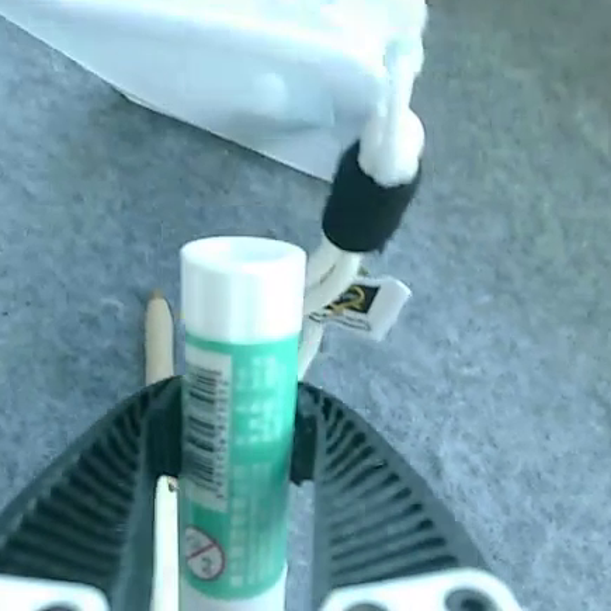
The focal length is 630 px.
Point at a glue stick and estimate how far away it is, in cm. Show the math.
Location: (242, 281)
Opposite edges: (182, 423), (292, 425)
Size in the image = sqrt((292 - 182)^2 + (425 - 423)^2) = 110 px
Actual size: about 2.0 cm
Distance = focal length * actual size / size in the image = 630 * 2.0 / 110 = 11.5 cm
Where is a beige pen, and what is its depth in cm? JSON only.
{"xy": [158, 323], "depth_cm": 25.4}
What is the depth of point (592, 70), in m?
0.36
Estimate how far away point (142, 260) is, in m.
0.27
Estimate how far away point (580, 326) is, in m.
0.28
